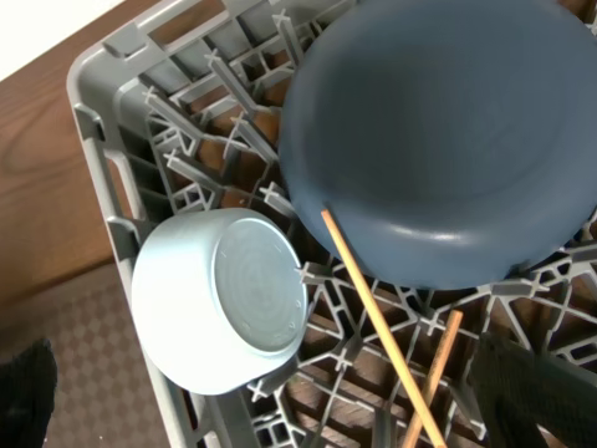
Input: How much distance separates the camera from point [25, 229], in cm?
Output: 39.9
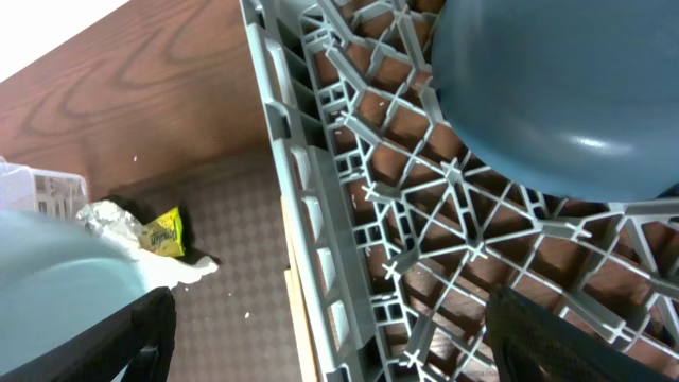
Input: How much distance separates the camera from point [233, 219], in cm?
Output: 36.7
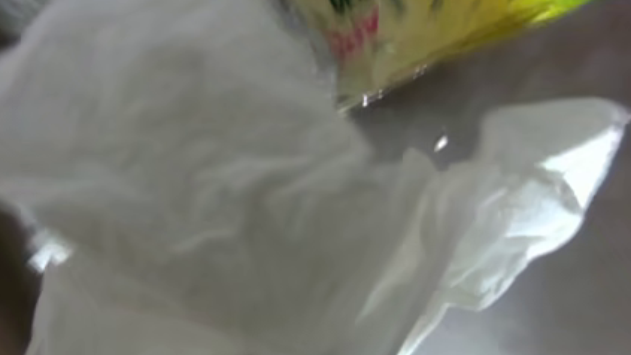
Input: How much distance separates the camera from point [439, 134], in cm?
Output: 13.8
